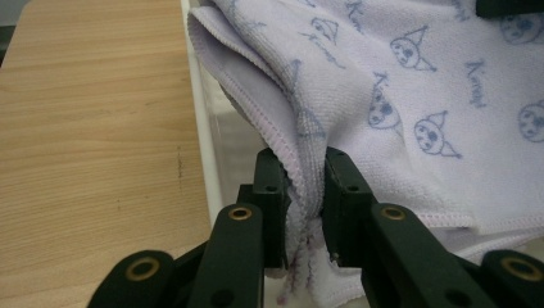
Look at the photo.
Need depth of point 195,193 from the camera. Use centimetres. 20.1
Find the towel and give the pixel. 411,84
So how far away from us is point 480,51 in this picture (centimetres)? 16.4
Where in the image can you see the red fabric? Not visible
